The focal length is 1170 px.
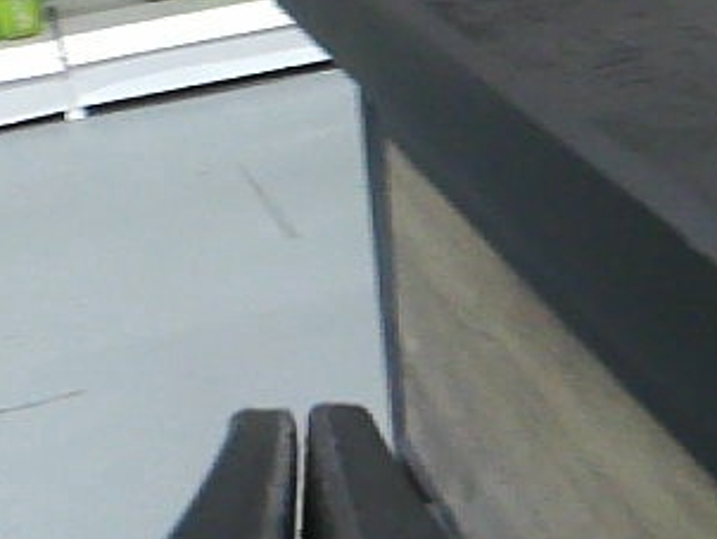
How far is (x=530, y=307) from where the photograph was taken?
961 mm

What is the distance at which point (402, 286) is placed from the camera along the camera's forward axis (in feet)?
4.351

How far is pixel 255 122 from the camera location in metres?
2.735

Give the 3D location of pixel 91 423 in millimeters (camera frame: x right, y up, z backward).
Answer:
(-399, -230, -1752)

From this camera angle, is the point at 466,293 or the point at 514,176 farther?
the point at 466,293

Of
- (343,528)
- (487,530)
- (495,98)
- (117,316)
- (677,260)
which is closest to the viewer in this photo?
(343,528)

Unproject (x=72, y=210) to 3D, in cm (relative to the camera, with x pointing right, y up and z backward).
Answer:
(-59.2, 12.2, -240.1)

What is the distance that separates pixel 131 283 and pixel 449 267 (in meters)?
1.094

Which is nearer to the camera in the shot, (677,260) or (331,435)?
(331,435)

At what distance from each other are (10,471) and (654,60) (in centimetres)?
111.6

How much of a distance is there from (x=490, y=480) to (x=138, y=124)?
5.981 ft

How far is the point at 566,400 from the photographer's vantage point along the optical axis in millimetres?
937

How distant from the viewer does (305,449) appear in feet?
0.355

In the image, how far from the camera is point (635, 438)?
0.834 meters

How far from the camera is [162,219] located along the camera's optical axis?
2322 mm

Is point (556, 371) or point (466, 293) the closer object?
point (556, 371)

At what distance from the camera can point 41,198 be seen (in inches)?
96.85

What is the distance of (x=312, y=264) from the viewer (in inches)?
83.40

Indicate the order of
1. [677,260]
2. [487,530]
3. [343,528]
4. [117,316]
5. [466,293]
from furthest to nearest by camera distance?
[117,316]
[487,530]
[466,293]
[677,260]
[343,528]

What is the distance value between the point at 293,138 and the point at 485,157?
186.4 centimetres

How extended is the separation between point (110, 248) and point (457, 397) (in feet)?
3.865

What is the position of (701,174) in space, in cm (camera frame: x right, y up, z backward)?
(21.8, 6.1, -76.7)
